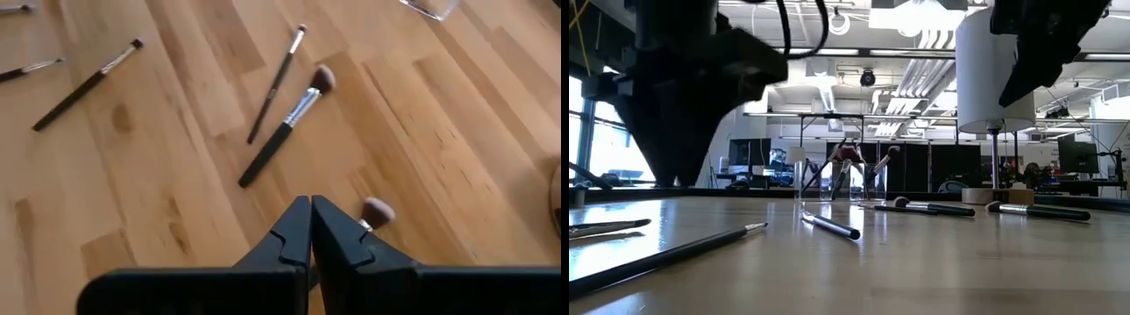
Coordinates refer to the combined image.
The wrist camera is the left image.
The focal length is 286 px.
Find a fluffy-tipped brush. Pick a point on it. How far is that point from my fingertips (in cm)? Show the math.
Where the fingertips would meet: pixel (313, 206), depth ≈ 10.9 cm
Fluffy-tipped brush: pixel (377, 211), depth ≈ 24.5 cm
Ahead = object depth − fingertip depth = 24.5 − 10.9 = 13.6 cm
Right of the fingertips ≈ 6.8 cm
Down from the fingertips ≈ 2.8 cm
Total distance = √(ahead² + right² + down²) = √(13.6² + 6.8² + 2.8²) = 15.5 cm
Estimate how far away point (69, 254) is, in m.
0.24
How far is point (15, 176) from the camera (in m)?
0.26
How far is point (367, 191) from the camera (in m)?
0.25
